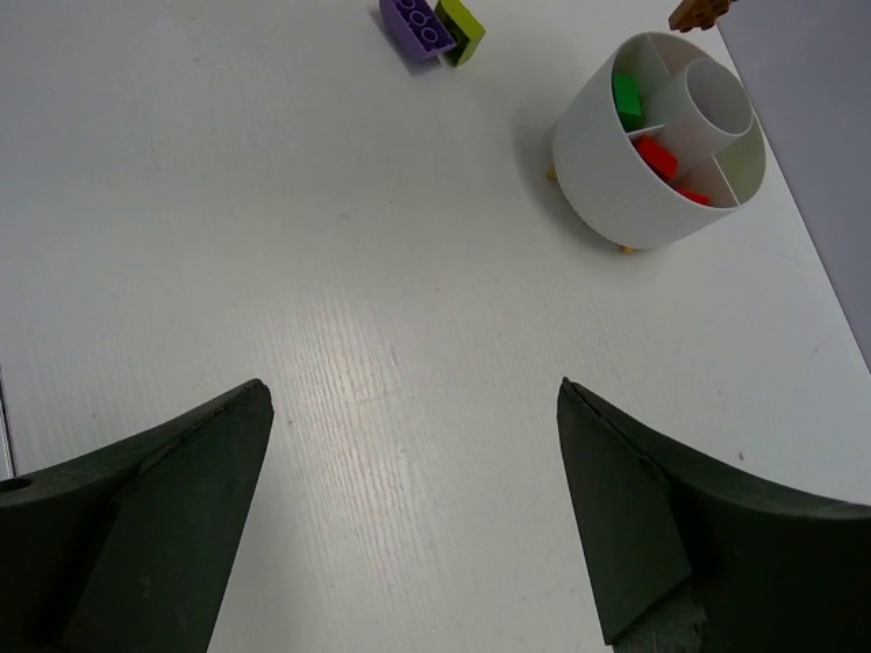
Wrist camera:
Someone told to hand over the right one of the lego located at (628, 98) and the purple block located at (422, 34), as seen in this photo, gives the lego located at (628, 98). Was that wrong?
no
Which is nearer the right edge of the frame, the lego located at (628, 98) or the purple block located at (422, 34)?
the lego
